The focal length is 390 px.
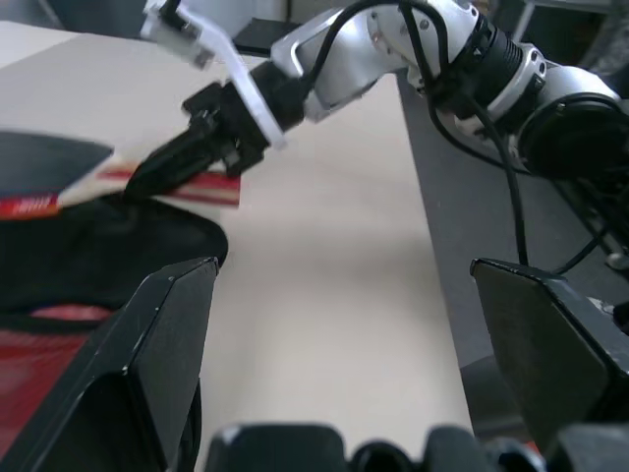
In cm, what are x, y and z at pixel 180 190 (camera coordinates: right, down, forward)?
(-10.8, -4.0, 31.3)

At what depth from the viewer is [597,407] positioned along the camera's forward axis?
61mm

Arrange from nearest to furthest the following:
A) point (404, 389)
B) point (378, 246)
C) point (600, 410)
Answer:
point (600, 410) → point (404, 389) → point (378, 246)

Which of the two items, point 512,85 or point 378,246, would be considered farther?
point 378,246

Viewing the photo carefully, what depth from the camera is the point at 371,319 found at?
0.287 metres

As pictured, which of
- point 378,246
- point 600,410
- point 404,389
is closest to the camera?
point 600,410

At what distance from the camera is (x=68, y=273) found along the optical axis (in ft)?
0.888

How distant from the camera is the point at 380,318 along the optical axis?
0.946 ft

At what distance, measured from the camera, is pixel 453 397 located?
24.7cm

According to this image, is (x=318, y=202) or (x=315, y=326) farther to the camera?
(x=318, y=202)

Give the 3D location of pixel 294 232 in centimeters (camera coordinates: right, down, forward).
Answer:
(-1.7, -0.6, 34.8)

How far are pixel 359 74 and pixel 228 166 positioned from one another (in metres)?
0.118

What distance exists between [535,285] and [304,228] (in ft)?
0.930

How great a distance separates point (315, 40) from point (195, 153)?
0.118 metres

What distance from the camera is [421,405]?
24.1 centimetres

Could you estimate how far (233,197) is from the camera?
32.4 cm

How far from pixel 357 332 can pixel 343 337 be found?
0.44 inches

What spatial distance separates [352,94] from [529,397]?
24.8cm

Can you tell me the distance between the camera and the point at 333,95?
28.1 cm

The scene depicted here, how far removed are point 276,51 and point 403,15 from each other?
3.43 inches

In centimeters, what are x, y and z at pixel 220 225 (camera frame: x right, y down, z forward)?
(-8.2, -1.2, 34.1)

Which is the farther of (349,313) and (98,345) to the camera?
(349,313)

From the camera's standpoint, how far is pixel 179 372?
0.246 ft
